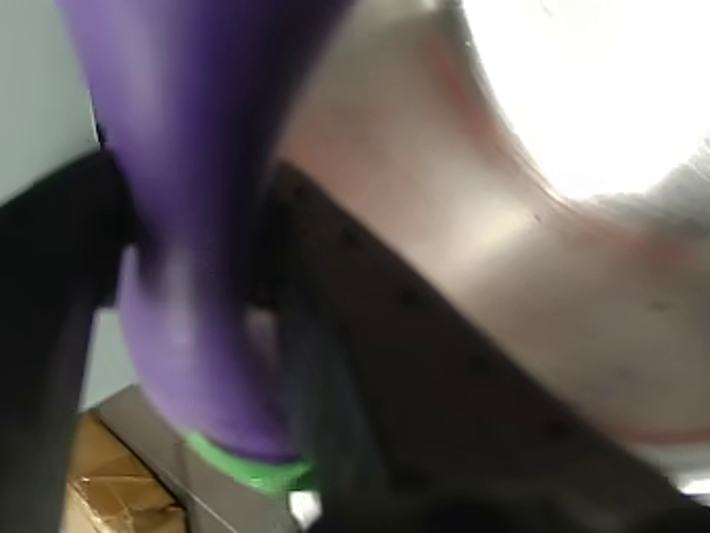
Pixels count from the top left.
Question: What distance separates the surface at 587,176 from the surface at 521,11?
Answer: 5.4 cm.

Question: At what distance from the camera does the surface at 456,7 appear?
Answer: 27.5 cm.

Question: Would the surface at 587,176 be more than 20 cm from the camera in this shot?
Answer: Yes.

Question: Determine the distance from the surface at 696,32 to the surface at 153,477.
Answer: 60.2 cm.

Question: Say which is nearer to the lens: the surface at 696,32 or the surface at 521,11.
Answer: The surface at 696,32.

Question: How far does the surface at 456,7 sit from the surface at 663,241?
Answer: 9.7 cm.

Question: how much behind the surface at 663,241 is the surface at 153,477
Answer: 45.9 cm.

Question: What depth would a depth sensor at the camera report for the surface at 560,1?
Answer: 25.4 cm.

